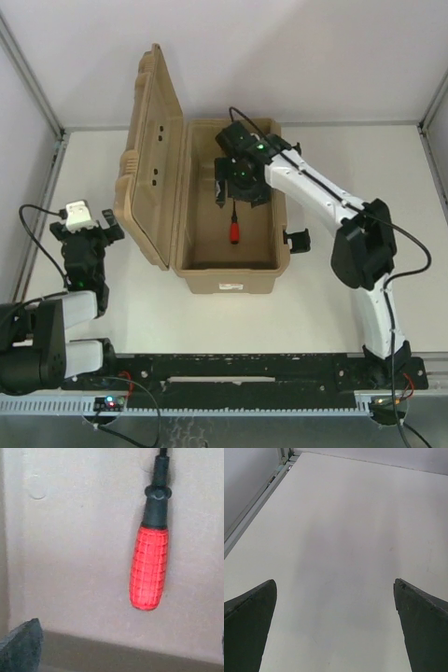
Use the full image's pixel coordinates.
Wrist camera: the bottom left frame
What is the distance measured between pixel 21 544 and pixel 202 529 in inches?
4.99

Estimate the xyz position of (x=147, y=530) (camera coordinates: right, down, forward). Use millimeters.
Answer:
(23, -18, 234)

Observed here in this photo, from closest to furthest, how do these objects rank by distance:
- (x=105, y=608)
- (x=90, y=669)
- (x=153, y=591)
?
(x=153, y=591) → (x=105, y=608) → (x=90, y=669)

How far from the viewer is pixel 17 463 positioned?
0.825 feet

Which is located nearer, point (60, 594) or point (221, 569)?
point (221, 569)

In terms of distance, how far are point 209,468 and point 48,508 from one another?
0.357 feet

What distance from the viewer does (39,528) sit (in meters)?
0.269

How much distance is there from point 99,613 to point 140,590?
0.171ft

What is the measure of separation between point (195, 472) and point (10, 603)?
166 millimetres

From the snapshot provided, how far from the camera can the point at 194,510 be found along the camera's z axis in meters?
0.240

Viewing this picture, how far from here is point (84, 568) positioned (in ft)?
0.896

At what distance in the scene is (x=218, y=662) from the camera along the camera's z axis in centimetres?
27.9

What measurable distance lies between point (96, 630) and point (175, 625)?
2.39 inches

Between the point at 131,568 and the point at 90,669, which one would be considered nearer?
the point at 131,568

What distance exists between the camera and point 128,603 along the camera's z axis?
277mm

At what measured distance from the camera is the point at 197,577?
25.6 centimetres

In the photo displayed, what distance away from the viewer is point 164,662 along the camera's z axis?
0.290 m

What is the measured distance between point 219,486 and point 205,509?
17 millimetres

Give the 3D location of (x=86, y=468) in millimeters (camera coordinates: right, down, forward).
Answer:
(-16, -57, 245)

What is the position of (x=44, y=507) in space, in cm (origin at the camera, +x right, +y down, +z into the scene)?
(-4.5, -3.5, 26.2)

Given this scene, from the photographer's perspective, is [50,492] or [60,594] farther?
[60,594]

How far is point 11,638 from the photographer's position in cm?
12.0

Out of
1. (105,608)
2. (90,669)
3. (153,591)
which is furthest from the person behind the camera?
(90,669)
